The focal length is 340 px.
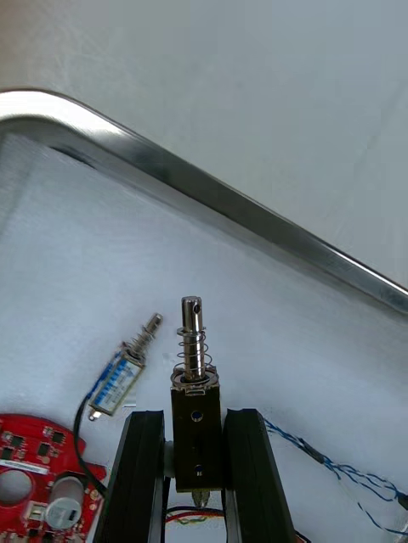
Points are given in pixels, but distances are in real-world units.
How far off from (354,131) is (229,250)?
9.3 cm

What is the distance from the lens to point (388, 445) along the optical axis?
0.217m

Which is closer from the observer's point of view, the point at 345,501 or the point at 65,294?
the point at 65,294

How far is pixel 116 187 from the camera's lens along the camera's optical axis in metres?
0.155

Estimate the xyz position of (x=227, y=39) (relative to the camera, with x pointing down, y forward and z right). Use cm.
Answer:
(-10.6, 15.6, 1.5)

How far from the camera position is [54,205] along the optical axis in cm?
15.1

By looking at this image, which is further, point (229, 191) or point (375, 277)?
point (375, 277)

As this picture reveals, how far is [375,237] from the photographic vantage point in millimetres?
191

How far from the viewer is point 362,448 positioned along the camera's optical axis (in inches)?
8.38

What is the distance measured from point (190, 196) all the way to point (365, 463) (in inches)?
8.28

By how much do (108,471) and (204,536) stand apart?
78 millimetres

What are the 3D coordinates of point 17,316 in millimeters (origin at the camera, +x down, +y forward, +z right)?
(25, 157, -84)

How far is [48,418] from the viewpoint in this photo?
6.66 inches

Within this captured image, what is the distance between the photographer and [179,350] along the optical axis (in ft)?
0.578

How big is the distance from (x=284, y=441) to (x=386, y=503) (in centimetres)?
9.8

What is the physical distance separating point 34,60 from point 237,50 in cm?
9.2

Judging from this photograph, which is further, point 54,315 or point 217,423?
point 54,315

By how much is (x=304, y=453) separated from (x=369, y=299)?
4.09 inches

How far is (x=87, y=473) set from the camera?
0.174m

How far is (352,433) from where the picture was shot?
0.686ft

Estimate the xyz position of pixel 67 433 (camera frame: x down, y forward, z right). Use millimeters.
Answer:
(88, 171, -66)

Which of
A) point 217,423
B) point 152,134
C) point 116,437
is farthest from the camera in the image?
point 116,437

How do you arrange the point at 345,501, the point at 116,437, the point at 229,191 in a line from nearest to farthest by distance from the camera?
the point at 229,191 → the point at 116,437 → the point at 345,501
